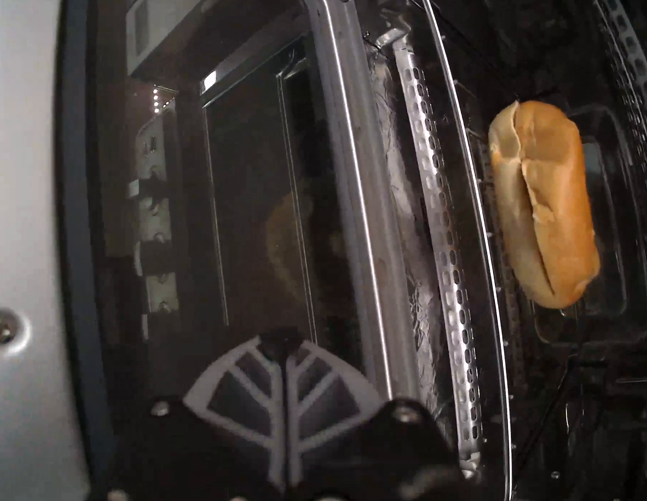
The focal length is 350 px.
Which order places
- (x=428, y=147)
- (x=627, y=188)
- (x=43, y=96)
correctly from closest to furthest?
1. (x=43, y=96)
2. (x=428, y=147)
3. (x=627, y=188)

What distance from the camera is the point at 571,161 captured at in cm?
14.7

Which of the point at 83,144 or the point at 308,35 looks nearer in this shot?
the point at 83,144

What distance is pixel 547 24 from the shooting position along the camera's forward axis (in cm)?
24.9

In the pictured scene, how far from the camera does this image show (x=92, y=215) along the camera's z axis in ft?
0.29

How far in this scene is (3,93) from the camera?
0.07 metres

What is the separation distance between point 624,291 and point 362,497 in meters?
0.44

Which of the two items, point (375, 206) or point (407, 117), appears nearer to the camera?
point (375, 206)

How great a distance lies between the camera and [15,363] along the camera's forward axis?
0.07m

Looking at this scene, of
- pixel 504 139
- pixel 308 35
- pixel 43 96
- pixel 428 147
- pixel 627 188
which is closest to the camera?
pixel 43 96

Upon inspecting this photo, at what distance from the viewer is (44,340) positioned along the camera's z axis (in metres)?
0.07

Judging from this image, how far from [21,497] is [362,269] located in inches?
6.40

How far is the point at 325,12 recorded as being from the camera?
0.19 meters

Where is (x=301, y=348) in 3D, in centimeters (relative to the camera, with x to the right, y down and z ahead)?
(-0.6, 3.0, 10.5)

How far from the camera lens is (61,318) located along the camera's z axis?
0.07 m

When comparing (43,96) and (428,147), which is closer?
(43,96)

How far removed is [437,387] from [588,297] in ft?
0.85

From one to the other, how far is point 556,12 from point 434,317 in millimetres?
245

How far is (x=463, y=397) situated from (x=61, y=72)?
0.28 meters

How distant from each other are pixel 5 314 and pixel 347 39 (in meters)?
0.21

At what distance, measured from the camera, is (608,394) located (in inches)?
13.26

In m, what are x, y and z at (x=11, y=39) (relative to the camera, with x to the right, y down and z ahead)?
(-0.080, -0.056, 0.069)

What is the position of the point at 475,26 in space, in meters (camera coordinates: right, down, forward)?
(0.116, -0.166, 0.246)
